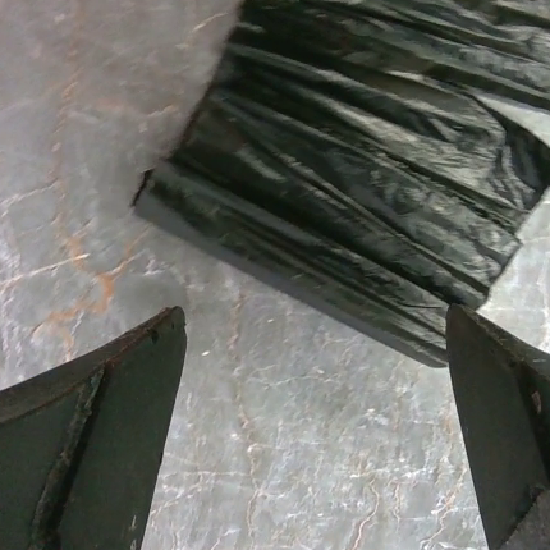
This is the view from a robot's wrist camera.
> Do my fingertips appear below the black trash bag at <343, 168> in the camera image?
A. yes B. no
A
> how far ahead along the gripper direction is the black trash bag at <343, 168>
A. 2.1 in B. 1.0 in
A
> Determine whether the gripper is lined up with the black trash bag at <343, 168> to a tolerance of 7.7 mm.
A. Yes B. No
B
